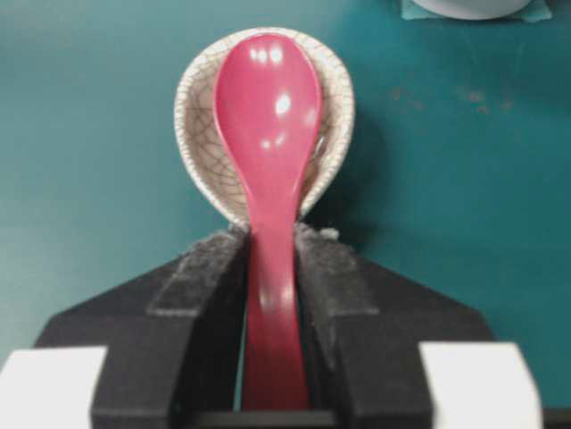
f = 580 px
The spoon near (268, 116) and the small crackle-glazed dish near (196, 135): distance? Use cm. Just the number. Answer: 2.5
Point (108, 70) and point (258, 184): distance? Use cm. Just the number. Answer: 11.0
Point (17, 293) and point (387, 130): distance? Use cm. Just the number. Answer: 14.3
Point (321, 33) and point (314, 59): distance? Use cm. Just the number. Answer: 5.4
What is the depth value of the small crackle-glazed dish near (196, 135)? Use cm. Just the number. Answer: 19.5
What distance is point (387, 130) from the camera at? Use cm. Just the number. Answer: 22.2
